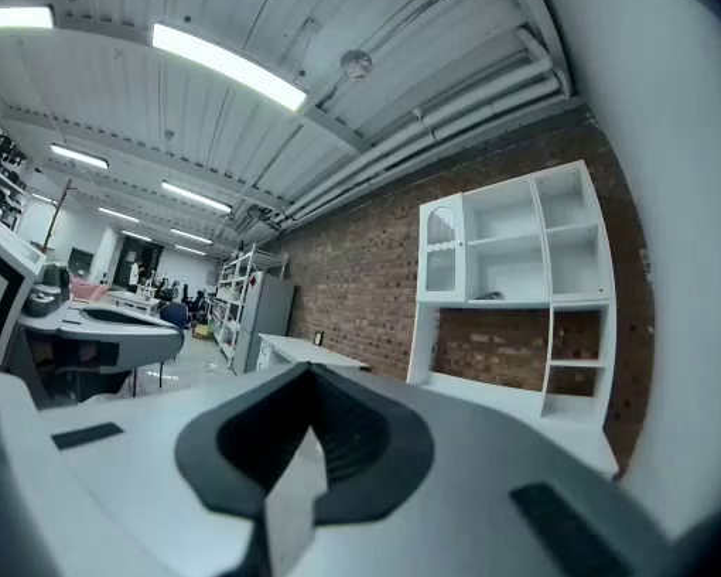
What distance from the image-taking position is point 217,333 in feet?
12.62

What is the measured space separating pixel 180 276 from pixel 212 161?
3.65 m

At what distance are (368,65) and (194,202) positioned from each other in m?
4.36

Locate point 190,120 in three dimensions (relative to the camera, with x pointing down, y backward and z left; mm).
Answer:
(-1859, -1441, 1829)

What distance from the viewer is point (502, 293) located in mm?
1210

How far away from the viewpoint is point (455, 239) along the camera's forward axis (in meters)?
1.22

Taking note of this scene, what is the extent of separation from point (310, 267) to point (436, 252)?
6.646ft

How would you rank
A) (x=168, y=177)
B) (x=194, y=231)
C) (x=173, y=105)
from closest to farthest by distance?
(x=173, y=105)
(x=168, y=177)
(x=194, y=231)

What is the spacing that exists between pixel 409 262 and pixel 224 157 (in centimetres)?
270.4

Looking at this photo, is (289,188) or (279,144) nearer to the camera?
(279,144)

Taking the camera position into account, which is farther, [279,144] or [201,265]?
[201,265]

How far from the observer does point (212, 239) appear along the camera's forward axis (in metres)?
4.40

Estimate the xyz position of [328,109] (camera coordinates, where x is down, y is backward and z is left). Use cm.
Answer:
(-167.2, -157.8, 23.0)

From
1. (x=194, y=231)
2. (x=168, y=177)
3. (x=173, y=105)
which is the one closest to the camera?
(x=173, y=105)

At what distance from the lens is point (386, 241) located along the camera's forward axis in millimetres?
2042

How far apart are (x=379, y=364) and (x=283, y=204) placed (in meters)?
2.94

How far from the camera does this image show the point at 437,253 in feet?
4.25

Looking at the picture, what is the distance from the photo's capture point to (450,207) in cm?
126.7

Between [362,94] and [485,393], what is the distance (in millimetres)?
2375

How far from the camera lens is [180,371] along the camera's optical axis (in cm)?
205.2

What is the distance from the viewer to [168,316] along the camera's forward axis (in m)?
2.28

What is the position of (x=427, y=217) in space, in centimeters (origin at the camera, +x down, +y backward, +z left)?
(-46.5, -138.0, -46.1)

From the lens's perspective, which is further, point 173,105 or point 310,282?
point 310,282
